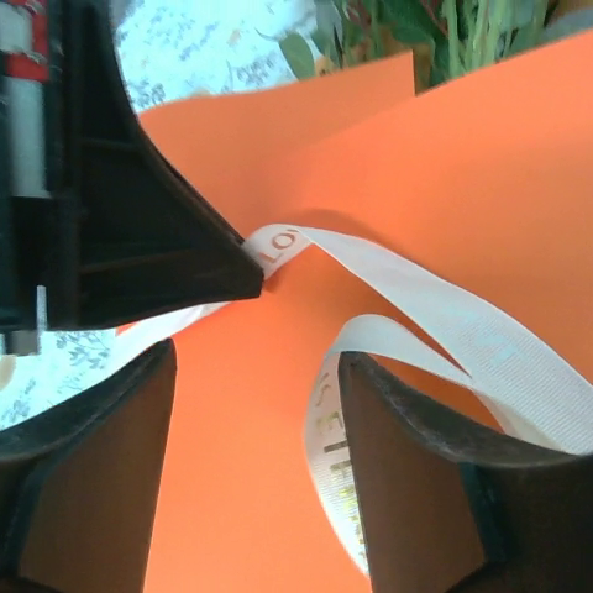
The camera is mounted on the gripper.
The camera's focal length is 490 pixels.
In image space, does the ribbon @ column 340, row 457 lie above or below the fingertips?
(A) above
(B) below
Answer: (B)
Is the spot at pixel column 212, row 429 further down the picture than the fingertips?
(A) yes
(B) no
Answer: (A)
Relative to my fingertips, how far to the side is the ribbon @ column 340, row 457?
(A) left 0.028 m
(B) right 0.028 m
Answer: (B)
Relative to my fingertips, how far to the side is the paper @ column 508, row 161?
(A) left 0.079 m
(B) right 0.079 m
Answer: (B)
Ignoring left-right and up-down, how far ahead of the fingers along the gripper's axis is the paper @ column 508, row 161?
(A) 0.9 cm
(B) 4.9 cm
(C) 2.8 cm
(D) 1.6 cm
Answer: (B)
